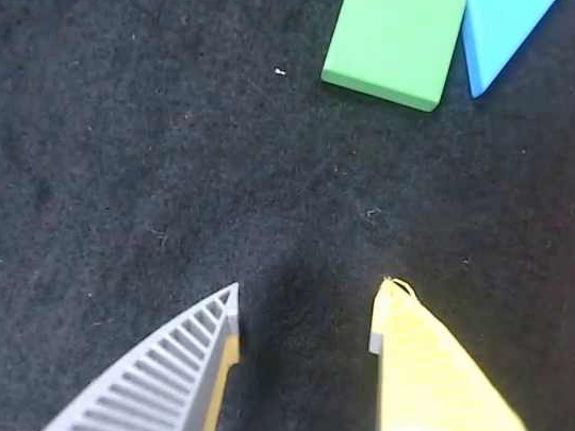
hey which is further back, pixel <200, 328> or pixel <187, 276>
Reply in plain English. Of the pair pixel <200, 328> and pixel <187, 276>, the one farther out is pixel <187, 276>.
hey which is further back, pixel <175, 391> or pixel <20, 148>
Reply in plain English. Of the pair pixel <175, 391> and pixel <20, 148>, the one farther out is pixel <20, 148>.
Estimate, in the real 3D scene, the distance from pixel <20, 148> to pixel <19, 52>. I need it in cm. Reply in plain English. The distance separating pixel <20, 148> and pixel <19, 52> is roughly 3.2 cm.
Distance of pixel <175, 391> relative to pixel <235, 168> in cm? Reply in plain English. Pixel <235, 168> and pixel <175, 391> sit about 7.9 cm from each other.
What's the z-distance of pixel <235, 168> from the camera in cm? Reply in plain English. Pixel <235, 168> is at a depth of 15.3 cm.
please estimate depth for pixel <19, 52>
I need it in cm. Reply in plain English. As far as I can tell, pixel <19, 52> is 15.7 cm from the camera.
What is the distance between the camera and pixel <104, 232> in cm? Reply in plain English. The range from the camera to pixel <104, 232> is 14.8 cm.
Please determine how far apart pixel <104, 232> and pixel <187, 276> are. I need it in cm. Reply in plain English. The distance of pixel <104, 232> from pixel <187, 276> is about 2.9 cm.
